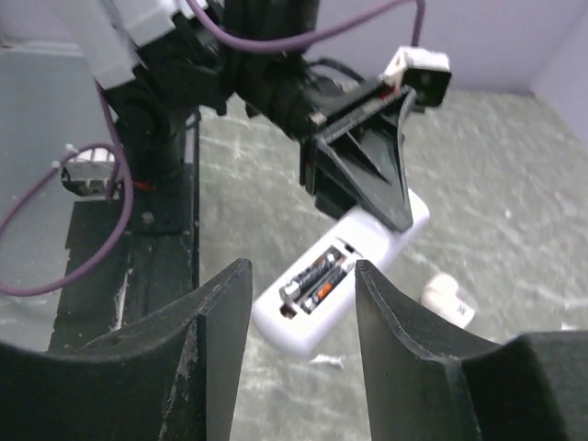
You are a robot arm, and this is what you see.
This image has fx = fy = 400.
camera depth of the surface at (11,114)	21 inches
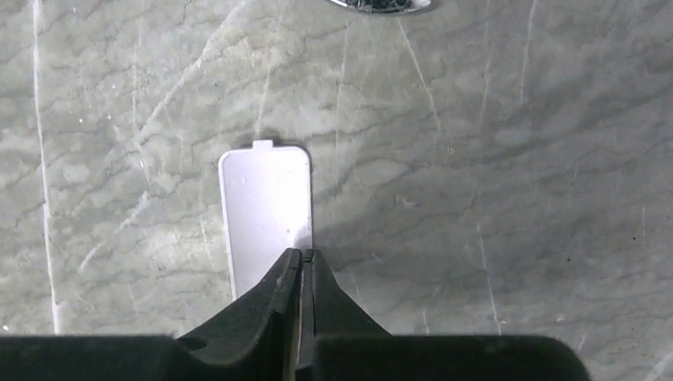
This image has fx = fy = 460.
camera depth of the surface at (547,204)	5 inches
